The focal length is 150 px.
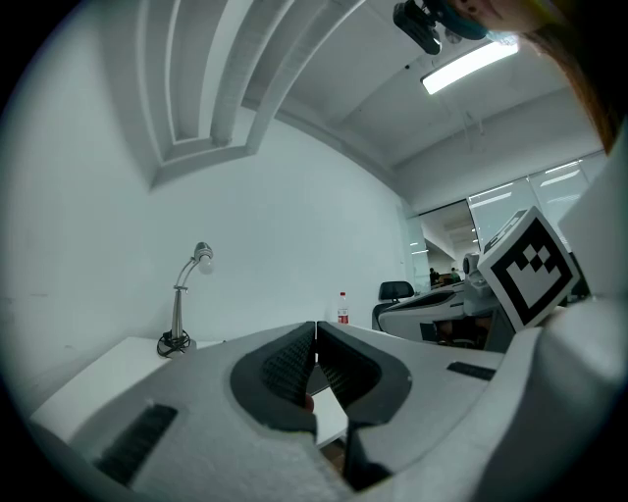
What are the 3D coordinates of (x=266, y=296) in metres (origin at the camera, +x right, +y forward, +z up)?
(-0.257, 0.748, -0.247)

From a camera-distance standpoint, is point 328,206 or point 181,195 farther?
point 328,206

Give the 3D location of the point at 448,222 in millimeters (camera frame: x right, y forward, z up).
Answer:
(4544, 3963, 958)

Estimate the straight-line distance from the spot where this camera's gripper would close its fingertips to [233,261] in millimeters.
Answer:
716

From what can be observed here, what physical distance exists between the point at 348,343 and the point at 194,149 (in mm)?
1147

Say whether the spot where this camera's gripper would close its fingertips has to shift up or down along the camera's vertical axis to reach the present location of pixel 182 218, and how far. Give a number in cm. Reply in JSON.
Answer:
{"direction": "up", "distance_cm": 21.2}

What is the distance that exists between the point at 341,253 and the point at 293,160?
82.1 centimetres

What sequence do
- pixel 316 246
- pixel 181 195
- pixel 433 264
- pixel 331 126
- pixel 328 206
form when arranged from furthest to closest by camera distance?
pixel 433 264 > pixel 331 126 > pixel 328 206 > pixel 316 246 > pixel 181 195

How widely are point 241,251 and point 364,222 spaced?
44.15 inches

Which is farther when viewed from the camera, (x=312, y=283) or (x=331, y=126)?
(x=331, y=126)

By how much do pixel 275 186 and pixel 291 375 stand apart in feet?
3.292

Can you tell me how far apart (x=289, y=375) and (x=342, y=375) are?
0.031 meters

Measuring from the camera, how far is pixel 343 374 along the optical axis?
0.228ft

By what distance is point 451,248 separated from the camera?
4944 millimetres

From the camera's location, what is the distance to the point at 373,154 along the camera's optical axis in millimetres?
2256

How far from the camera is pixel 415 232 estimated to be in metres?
2.148

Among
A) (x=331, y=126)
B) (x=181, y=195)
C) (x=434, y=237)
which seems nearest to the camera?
(x=181, y=195)

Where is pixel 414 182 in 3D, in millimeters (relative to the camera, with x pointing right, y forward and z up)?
(1965, 2447, 1331)

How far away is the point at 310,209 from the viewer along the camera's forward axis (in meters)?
1.036

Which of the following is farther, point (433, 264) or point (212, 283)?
point (433, 264)

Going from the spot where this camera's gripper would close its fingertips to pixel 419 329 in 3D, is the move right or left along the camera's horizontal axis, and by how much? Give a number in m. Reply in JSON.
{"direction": "right", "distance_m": 0.095}

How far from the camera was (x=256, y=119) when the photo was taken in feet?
2.066

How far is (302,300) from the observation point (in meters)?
0.861

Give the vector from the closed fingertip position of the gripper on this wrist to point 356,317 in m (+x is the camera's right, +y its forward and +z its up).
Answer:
(0.321, 0.971, -0.473)

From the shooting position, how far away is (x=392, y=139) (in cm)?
213.7

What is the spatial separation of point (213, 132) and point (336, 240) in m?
1.104

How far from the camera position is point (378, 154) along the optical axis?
2.378m
